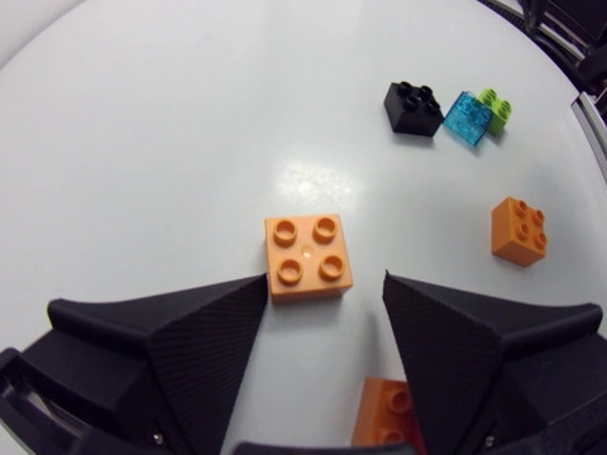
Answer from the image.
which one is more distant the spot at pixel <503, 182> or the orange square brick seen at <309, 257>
Probably the spot at pixel <503, 182>.

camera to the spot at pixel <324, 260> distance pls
10.8 cm from the camera.

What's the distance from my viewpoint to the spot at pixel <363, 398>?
Roughly 10.1 cm from the viewpoint.

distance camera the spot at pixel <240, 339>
Roughly 10.1 cm.

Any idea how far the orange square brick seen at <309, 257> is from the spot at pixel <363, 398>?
6.3 cm or so.

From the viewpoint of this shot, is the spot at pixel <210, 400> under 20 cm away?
Yep.

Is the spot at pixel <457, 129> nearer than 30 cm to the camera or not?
Yep.

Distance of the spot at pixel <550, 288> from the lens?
The camera is 13.3 cm from the spot at pixel <550, 288>.

